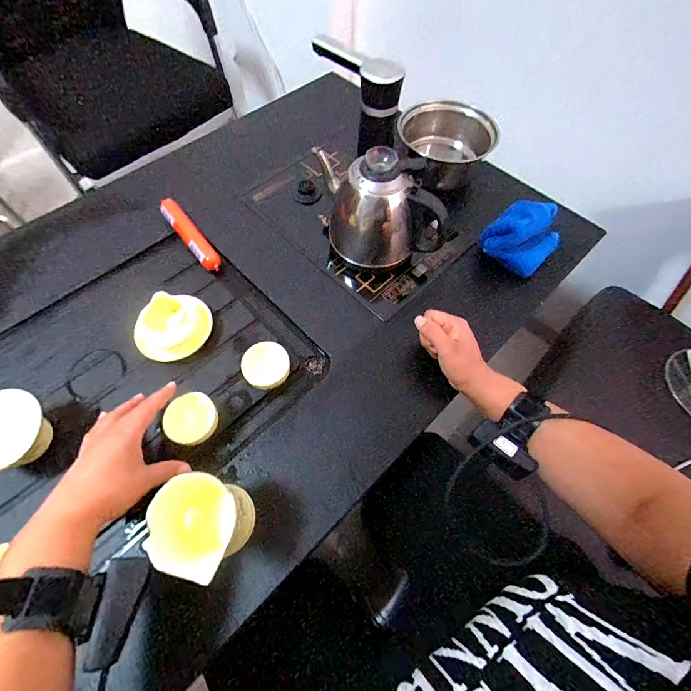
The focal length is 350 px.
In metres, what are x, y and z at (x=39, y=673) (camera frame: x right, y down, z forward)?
(-0.198, 0.212, 0.229)

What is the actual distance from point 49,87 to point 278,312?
808 millimetres

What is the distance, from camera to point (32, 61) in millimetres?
756

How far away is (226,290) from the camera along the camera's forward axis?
550mm

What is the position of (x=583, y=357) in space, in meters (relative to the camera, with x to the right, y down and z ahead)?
(0.461, 0.022, 0.686)

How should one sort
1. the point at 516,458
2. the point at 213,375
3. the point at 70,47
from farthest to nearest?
1. the point at 70,47
2. the point at 213,375
3. the point at 516,458

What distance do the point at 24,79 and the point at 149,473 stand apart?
3.100 ft

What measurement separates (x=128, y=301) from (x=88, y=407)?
0.16 metres

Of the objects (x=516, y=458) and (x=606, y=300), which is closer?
(x=516, y=458)

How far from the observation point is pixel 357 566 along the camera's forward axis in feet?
1.80

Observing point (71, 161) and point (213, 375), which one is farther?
point (71, 161)

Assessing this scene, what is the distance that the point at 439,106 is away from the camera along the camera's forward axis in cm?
60.1

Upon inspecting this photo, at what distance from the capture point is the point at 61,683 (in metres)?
0.24

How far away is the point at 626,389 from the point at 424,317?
0.48 metres

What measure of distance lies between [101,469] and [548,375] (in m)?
0.81

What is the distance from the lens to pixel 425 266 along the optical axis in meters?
0.59

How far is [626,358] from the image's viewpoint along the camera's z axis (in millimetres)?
640

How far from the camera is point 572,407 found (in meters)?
0.77

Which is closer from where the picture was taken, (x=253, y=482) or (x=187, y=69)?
(x=253, y=482)

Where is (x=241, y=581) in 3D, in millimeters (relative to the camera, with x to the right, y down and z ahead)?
(-114, 258, 387)

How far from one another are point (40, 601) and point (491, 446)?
1.327 ft

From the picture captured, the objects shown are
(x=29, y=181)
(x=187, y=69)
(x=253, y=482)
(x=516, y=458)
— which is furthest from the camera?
(x=29, y=181)

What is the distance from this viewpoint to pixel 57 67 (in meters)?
0.79
